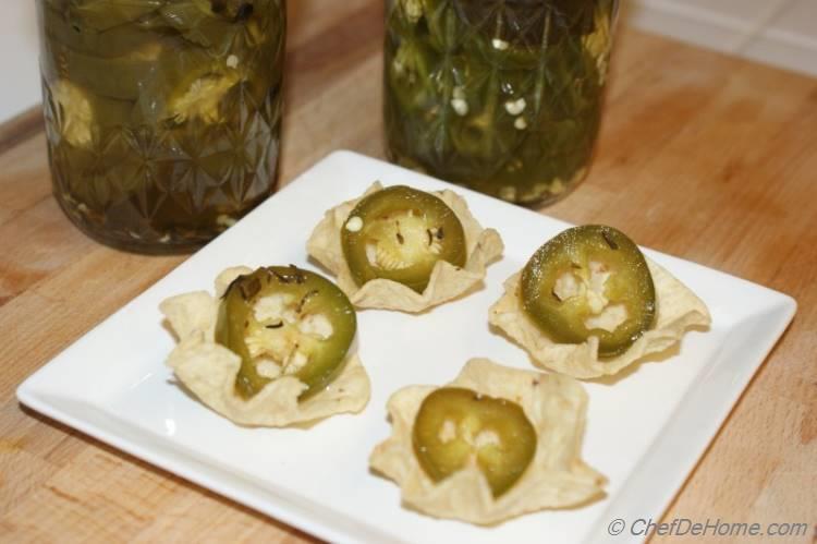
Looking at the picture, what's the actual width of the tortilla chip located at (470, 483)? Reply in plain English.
I'd put it at 45 mm.

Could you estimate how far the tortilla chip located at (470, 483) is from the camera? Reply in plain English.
The tortilla chip located at (470, 483) sits about 390 mm away.

